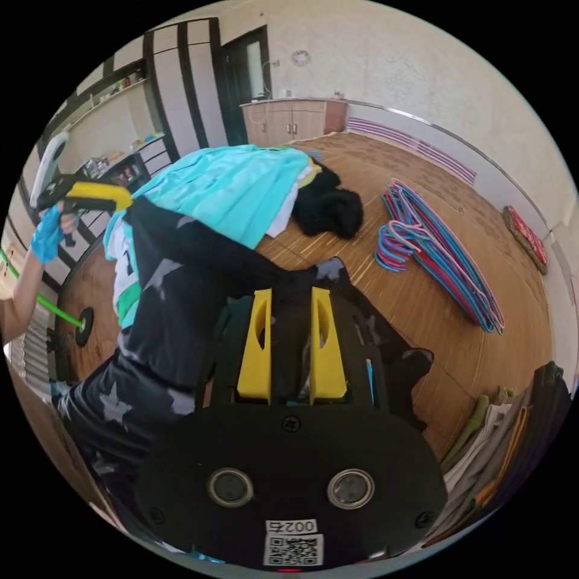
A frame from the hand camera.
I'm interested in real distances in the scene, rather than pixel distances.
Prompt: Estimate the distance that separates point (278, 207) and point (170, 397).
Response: 16.4 inches.

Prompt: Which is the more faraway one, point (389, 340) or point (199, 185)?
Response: Point (199, 185).

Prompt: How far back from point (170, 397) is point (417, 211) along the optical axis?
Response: 8.4 inches.

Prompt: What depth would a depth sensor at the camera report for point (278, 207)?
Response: 13.6 inches.

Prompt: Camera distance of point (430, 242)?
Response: 10.5 inches.

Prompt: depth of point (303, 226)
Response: 14.7 inches.

